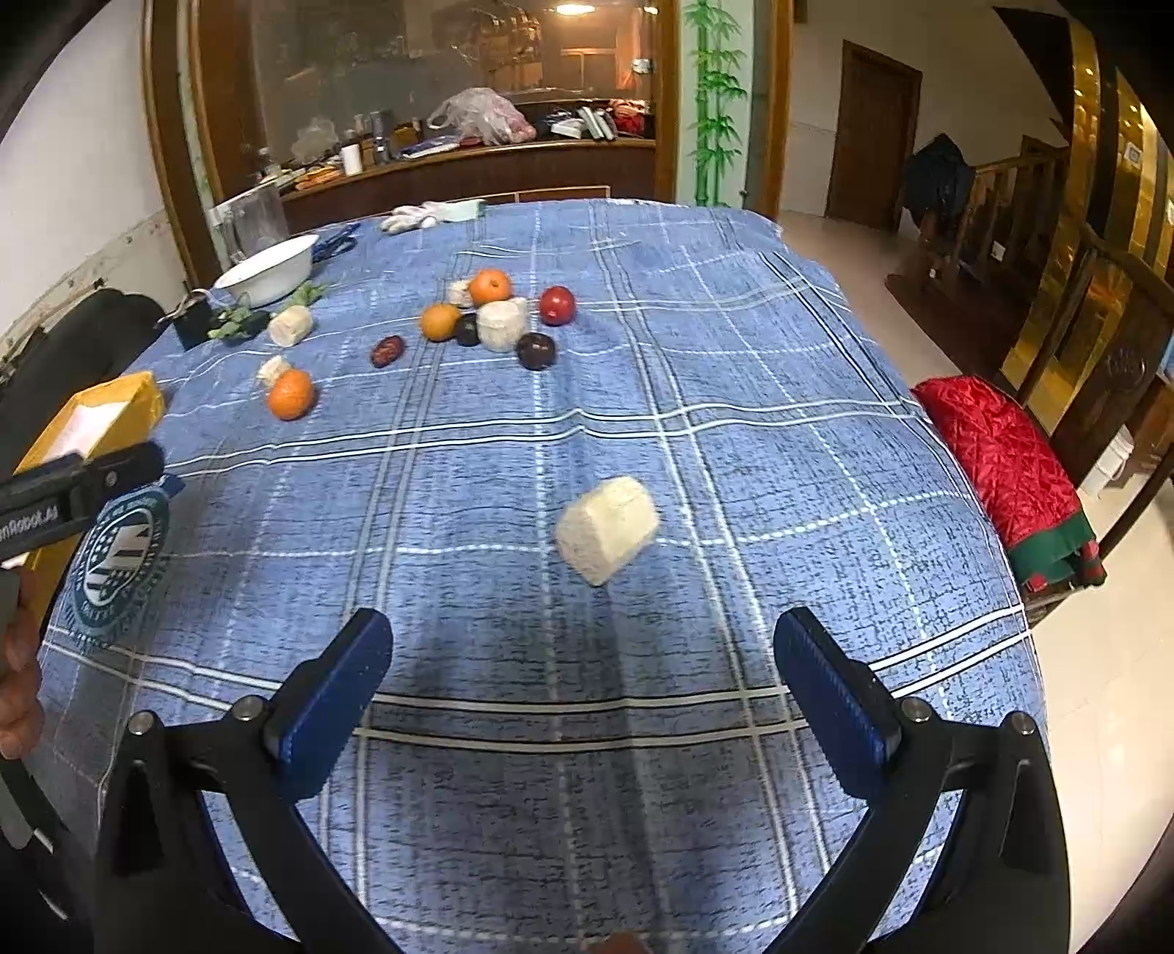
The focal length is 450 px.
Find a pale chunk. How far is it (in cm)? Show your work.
Pixel: (606, 527)
Edges: (566, 561), (647, 492)
Span in the image = √((647 - 566)² + (561 - 492)²) = 106 px
Actual span ≈ 4.3 cm
Depth = focal length · actual span / span in the image = 450 · 4.3 / 106 = 18.3 cm
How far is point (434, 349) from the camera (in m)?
0.318
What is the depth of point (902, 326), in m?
1.909
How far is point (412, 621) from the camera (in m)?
0.170
